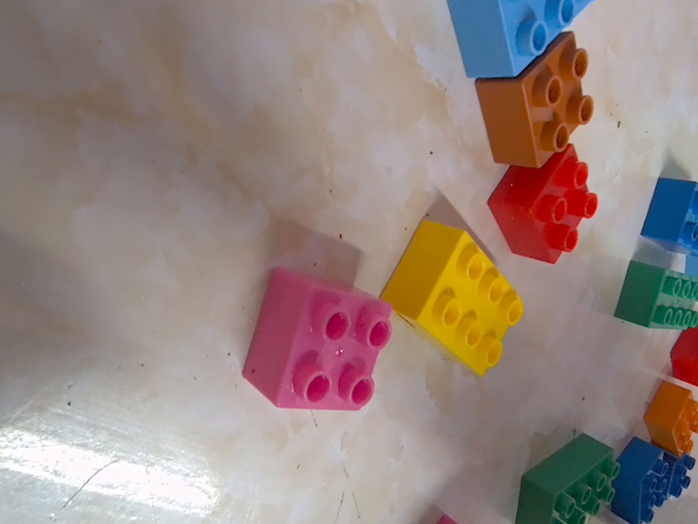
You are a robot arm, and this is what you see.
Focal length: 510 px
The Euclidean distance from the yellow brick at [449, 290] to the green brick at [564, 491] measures 0.160 meters.
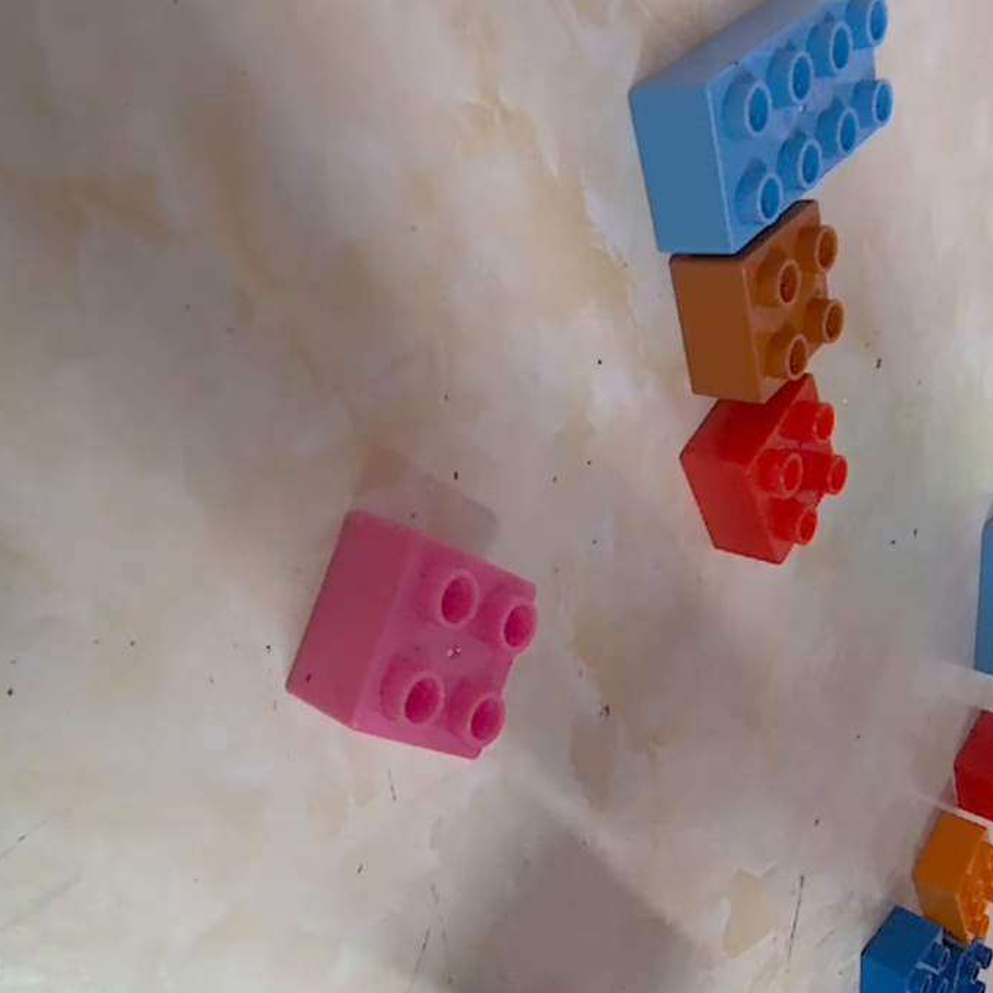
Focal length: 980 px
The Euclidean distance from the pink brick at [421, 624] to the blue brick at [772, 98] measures 0.119 meters.
